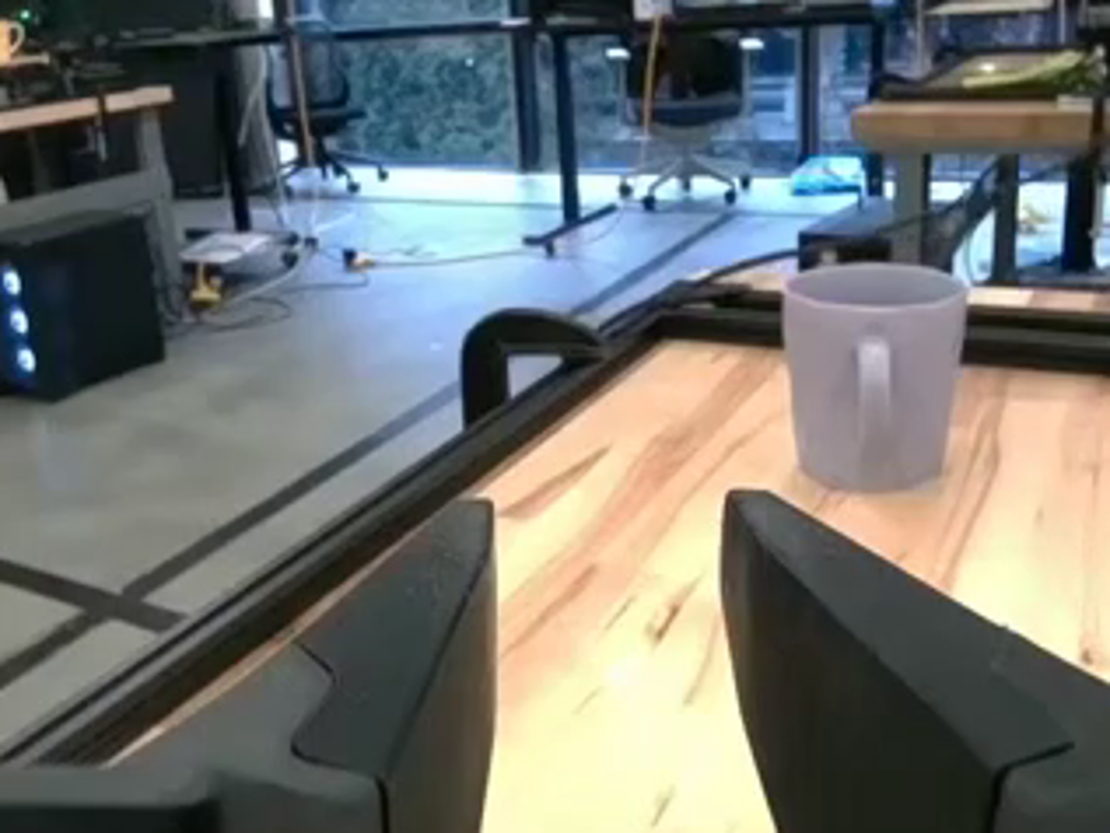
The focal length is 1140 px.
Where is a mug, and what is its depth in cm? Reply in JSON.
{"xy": [873, 316], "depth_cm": 54.7}
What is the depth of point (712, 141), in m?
4.729
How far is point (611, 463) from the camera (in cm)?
63.5
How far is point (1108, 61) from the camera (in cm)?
184.8
